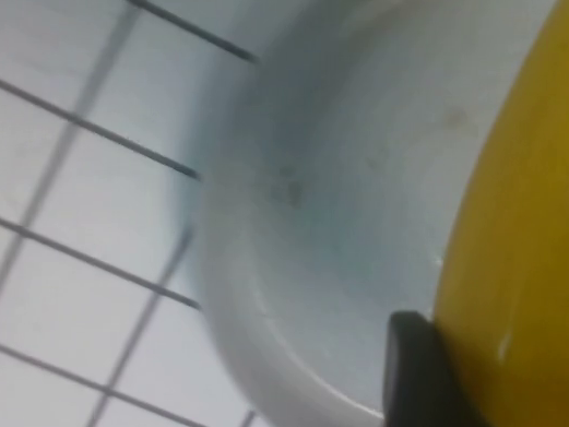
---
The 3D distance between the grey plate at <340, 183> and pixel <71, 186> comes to eighty-five millimetres.
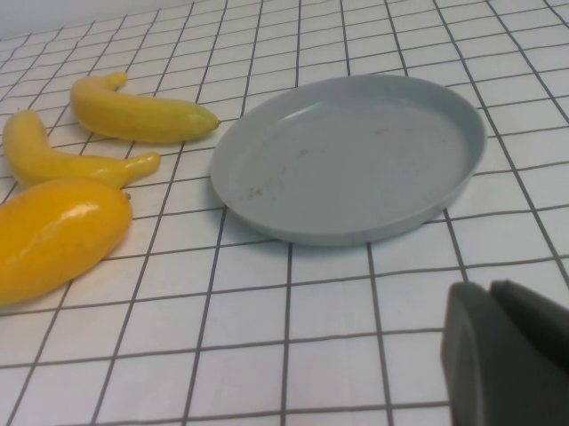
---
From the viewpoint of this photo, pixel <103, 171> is four hundred four millimetres away.
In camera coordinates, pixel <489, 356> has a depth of eighty-six millimetres.
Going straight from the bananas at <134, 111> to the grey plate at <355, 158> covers one hundred ninety-one millimetres.
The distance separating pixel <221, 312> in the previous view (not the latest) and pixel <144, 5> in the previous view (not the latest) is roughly ninety-eight millimetres.
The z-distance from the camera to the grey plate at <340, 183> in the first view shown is two hundred eight millimetres.
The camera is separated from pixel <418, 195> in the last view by three hundred forty-four millimetres.
